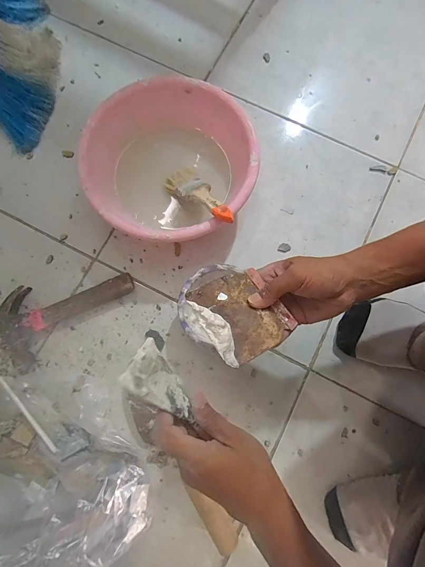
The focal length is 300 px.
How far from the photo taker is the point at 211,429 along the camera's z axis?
299 millimetres

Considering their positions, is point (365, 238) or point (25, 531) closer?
point (25, 531)

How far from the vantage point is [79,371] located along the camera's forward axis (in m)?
0.47

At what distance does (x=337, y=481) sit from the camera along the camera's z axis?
0.45 meters

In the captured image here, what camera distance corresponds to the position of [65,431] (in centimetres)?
44.7

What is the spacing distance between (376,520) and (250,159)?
545 millimetres

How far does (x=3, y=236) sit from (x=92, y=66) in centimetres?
37.0

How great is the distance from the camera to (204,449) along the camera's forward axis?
0.28m

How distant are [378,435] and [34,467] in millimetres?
512

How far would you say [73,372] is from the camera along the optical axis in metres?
0.47

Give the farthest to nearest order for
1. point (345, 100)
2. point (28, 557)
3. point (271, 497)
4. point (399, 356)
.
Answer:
point (345, 100) > point (399, 356) > point (28, 557) > point (271, 497)

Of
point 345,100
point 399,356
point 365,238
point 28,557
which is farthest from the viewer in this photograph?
point 345,100

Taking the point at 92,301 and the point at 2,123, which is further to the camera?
the point at 2,123

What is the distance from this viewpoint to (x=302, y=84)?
0.58 metres

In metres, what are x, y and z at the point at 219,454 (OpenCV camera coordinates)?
(0.007, 0.159, 0.276)

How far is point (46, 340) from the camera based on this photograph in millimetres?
485

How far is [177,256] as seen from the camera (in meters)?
0.51

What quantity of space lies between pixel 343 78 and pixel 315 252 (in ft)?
1.22

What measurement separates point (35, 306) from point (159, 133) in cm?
36.1

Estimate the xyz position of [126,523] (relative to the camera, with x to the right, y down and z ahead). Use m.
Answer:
(-0.117, 0.325, 0.401)

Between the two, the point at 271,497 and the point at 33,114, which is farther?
the point at 33,114

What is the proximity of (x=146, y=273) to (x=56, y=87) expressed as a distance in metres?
0.41

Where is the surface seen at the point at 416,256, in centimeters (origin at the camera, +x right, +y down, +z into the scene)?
(21.9, -2.9, 31.8)
